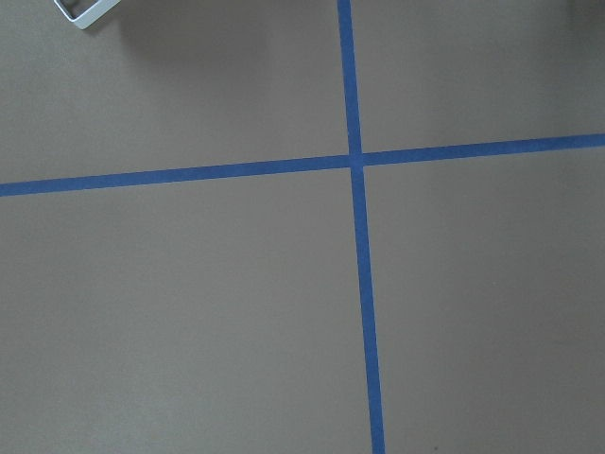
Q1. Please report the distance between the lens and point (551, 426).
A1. About 340 mm

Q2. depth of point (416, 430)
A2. About 343 mm

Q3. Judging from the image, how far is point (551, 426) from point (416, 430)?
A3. About 105 mm

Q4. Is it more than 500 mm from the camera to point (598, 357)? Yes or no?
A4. No

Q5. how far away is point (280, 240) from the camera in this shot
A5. About 342 mm

